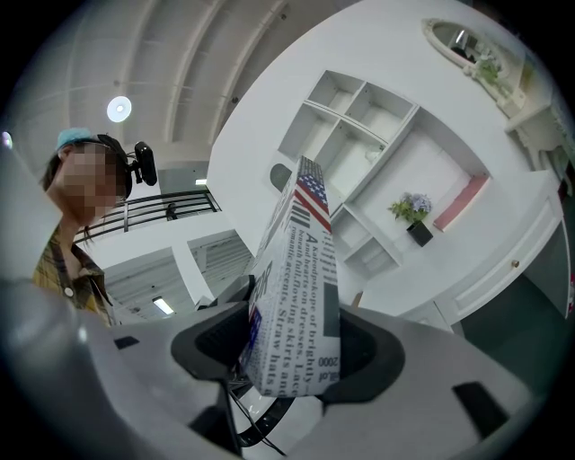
So how far away from us is the spot at pixel [232, 327] in this picture in m? 0.069 metres
Distance between the spot at pixel [212, 318] and the spot at pixel [276, 334] please
In m, please. 0.037 metres
I need the actual distance from the spot at pixel [284, 317] to the spot at pixel [232, 327], not the on-screen one. In m, please. 0.036 metres
Report the depth value at the spot at pixel [212, 318]. In m, please. 0.062 metres
